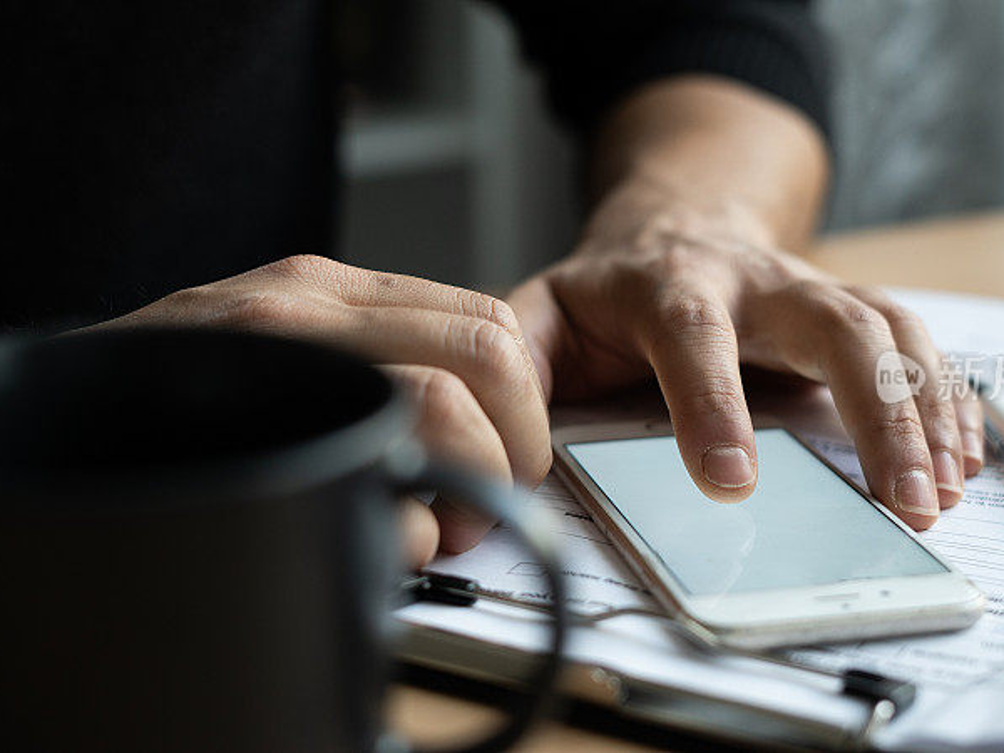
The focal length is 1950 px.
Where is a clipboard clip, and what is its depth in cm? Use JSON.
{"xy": [618, 691], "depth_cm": 41.6}
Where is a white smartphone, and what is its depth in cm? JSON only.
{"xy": [762, 542], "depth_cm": 46.7}
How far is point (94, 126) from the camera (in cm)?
74.0
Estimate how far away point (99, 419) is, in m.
0.362
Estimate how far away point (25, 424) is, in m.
0.356
